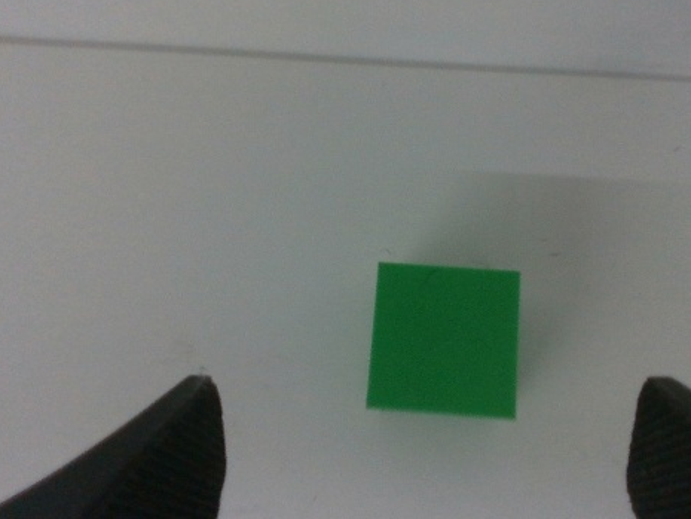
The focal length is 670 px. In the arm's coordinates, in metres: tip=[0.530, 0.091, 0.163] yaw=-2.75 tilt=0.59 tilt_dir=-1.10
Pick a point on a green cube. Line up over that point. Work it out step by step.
Green cube: at (443, 357)
Where the gripper would land: (428, 419)
Error right in the picture ≈ 0.006 m
Error up in the picture ≈ 0.021 m
Picture right, in the arm's axes = (cos(yaw), sin(yaw)) = (cos(-2.75), sin(-2.75)) = (-0.924, -0.382)
Picture up, in the arm's axes = (-sin(yaw), cos(yaw)) = (0.382, -0.924)
Move = error right * picture right + error up * picture up = 0.006 * (-0.924, -0.382) + 0.021 * (0.382, -0.924) = (0.002, -0.022) m
New position = tip + move = (0.530, 0.091) + (0.002, -0.022) = (0.532, 0.069) m
Distance to move = sqrt(0.002^2 + (-0.022)^2) = 0.022 m
Lined up to begin with (within 0.02 m)? 0.022 >= 0.02, so no
